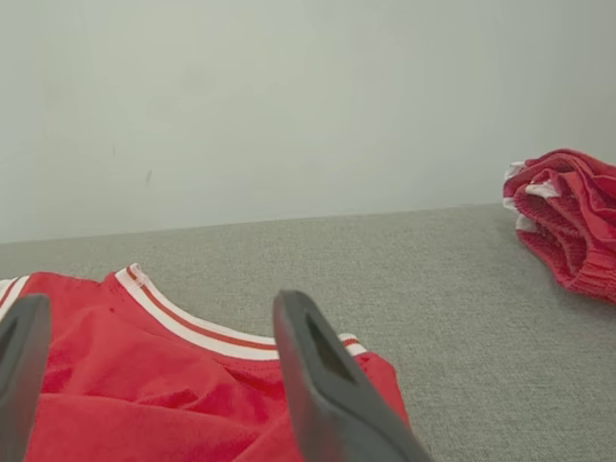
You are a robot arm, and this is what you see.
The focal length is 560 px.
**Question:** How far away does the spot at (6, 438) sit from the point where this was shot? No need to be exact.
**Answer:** about 7 centimetres

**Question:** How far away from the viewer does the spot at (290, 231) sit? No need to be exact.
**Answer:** about 44 centimetres

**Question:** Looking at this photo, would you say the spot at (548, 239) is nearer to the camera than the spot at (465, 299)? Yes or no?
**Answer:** no

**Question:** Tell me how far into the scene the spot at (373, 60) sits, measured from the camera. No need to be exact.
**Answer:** about 57 centimetres

